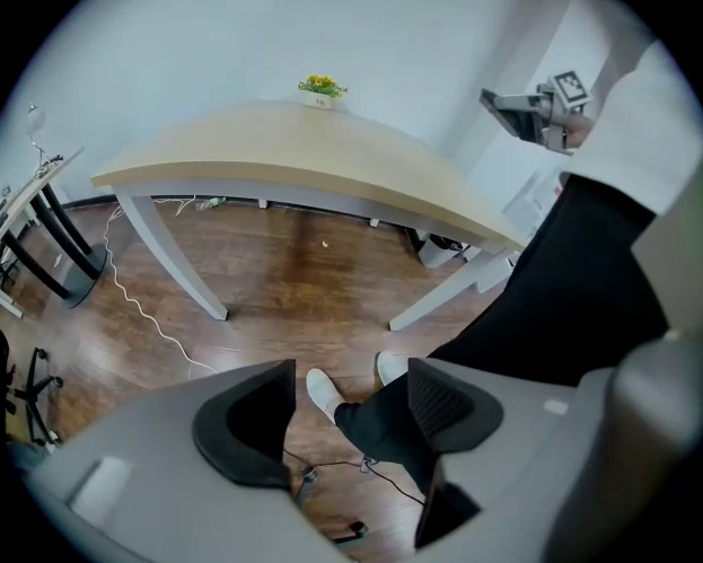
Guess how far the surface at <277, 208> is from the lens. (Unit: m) 1.199 m.
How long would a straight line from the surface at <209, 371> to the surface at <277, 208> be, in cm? 115.1 cm.
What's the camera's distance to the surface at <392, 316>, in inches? 38.5 in.
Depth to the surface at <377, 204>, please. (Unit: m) 0.237 m.
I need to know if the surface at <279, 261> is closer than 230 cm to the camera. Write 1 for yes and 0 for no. 1
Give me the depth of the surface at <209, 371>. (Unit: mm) 561 mm.
